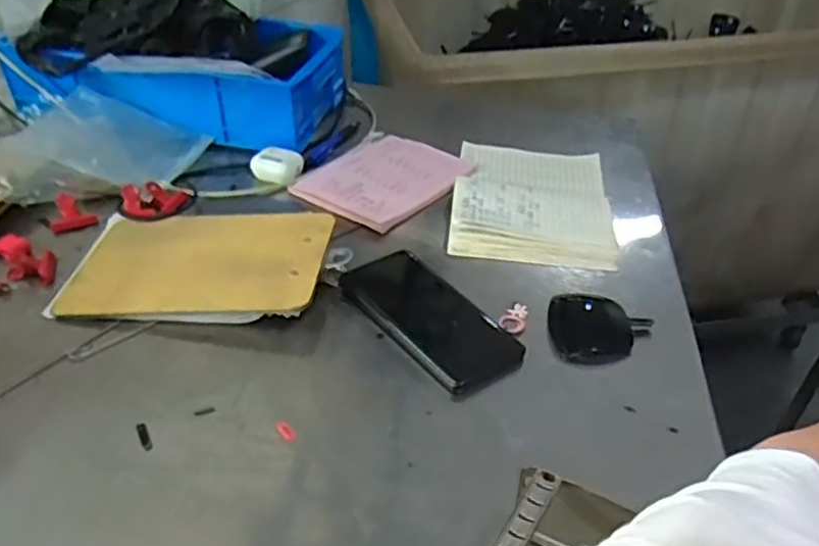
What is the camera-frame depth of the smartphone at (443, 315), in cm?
58.3
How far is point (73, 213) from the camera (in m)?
0.634
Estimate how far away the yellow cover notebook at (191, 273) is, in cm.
59.3
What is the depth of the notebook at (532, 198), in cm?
75.2
